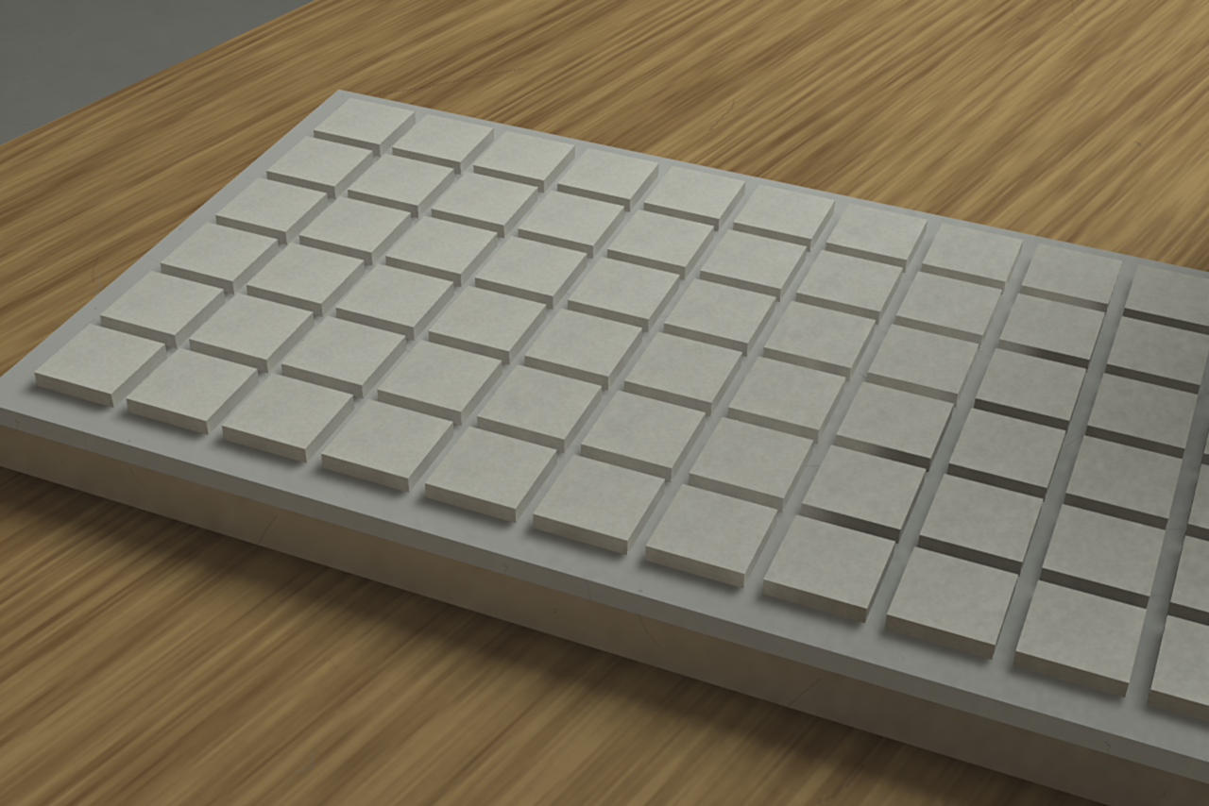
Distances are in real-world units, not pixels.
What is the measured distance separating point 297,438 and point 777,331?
0.288ft

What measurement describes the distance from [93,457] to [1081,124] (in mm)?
244

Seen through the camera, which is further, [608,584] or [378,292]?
[378,292]

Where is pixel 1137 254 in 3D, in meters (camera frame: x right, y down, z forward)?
(0.112, -0.031, 0.363)

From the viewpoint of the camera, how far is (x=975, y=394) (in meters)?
0.30

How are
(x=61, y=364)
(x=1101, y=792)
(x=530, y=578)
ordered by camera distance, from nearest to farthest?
(x=1101, y=792) < (x=530, y=578) < (x=61, y=364)

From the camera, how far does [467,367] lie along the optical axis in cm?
30.0

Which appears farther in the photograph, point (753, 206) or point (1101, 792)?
point (753, 206)

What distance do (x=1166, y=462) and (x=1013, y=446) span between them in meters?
0.03

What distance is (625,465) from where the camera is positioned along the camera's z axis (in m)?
0.28

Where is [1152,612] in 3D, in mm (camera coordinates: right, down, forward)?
(82, 31, 257)

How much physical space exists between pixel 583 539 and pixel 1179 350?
116 mm

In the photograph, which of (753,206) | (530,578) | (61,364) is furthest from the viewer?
(753,206)

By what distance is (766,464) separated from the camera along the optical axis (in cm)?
28.0

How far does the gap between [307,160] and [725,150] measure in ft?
0.32

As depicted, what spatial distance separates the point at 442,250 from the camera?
0.33 m

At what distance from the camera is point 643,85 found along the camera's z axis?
16.64 inches

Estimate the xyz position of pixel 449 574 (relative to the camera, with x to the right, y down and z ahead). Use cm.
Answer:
(-2.4, 2.7, 27.1)

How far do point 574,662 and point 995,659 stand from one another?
0.210 feet

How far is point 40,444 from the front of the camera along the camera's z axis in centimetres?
29.4

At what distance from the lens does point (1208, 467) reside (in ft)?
0.92

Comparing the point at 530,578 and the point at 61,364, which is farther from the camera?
the point at 61,364

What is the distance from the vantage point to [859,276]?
32.4 centimetres
